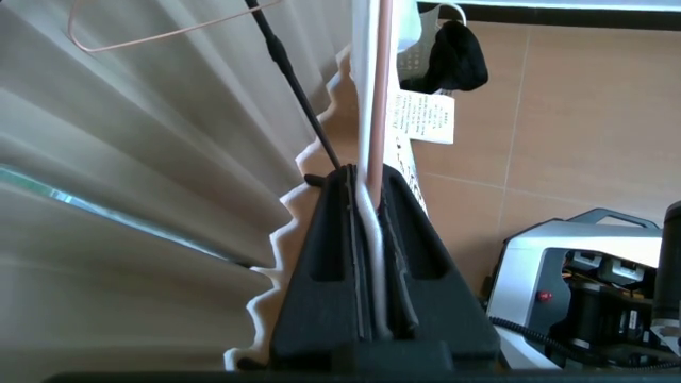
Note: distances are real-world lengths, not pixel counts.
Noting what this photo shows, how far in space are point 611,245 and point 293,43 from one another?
3.584 feet

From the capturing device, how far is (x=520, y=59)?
1.503 m

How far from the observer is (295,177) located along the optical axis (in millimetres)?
1439

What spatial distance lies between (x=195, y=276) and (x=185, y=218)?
206 mm

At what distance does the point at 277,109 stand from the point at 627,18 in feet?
4.840

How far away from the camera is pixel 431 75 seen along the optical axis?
123.5 cm

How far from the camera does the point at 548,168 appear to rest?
129.6cm

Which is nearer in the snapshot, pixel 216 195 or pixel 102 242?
pixel 102 242

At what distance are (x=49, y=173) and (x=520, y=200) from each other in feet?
4.499

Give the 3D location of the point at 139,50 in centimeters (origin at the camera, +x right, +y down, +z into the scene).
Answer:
(-41.4, -30.2, 72.2)

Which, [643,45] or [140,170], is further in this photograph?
[643,45]

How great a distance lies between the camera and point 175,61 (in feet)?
2.591

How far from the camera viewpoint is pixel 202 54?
0.818 metres

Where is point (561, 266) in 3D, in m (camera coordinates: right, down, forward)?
(0.568, 0.184, 0.860)

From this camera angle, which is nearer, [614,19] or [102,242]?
[102,242]

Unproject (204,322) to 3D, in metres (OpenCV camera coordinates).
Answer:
(-0.414, 0.409, 1.084)

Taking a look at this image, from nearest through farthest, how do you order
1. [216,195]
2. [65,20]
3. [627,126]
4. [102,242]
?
[65,20] < [102,242] < [216,195] < [627,126]

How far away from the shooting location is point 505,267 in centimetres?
89.3

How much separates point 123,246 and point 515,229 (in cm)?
122.3

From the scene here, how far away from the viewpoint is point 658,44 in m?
1.364

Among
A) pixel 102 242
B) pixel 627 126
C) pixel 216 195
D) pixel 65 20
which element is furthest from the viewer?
pixel 627 126

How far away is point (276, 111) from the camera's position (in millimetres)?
1221

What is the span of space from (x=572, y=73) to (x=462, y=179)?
25.76 inches
